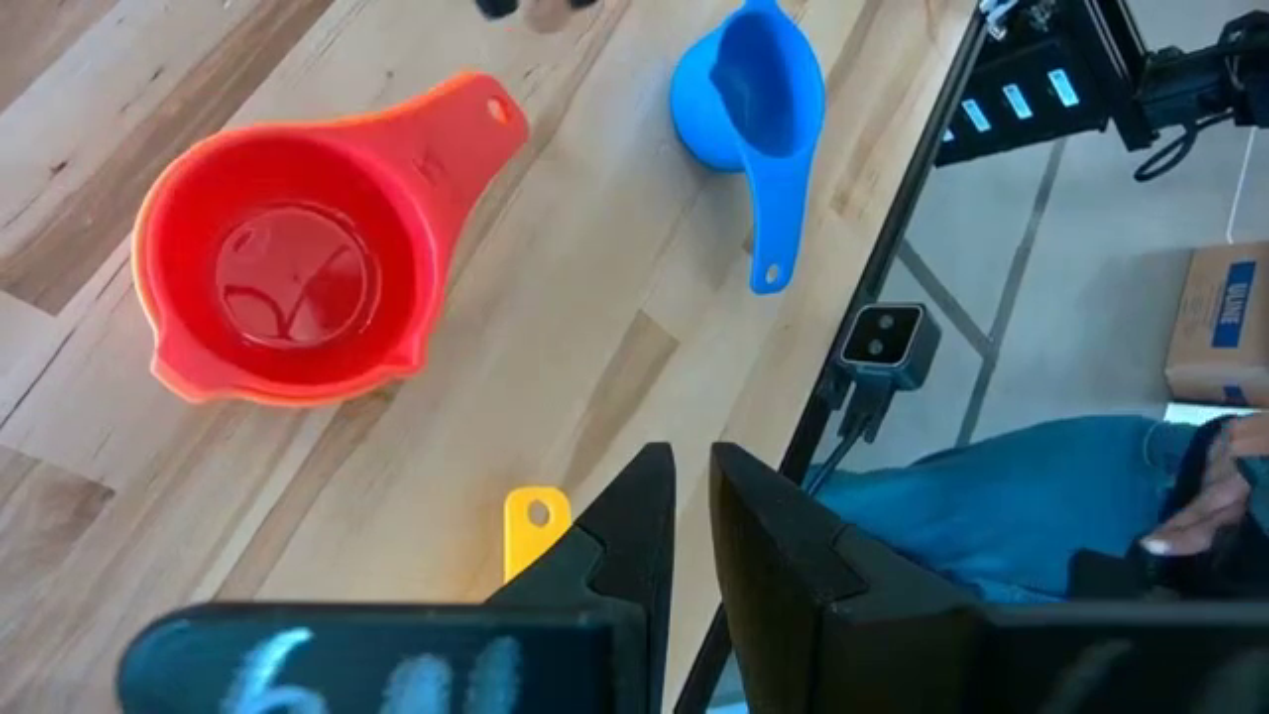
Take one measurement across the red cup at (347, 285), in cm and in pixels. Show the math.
Physical span ≈ 8.2 cm
Opposite edges: (309, 125), (373, 388)
Apparent span = √((373 − 309)² + (388 − 125)²) = 271 px
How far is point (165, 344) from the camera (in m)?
0.17
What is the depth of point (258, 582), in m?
0.23
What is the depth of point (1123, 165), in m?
2.79
